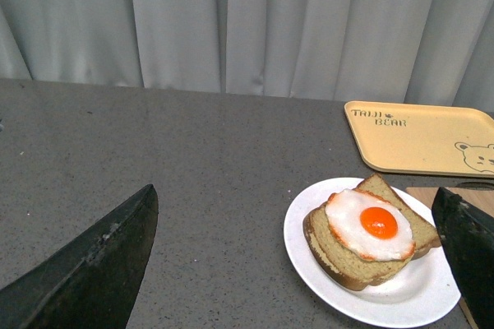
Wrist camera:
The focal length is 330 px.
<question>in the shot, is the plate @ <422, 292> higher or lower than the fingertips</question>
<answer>lower</answer>
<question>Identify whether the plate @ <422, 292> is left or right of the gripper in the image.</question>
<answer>right</answer>
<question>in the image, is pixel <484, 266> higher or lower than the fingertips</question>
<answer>lower</answer>
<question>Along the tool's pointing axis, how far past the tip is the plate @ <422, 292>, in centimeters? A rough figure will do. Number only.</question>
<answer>14</answer>
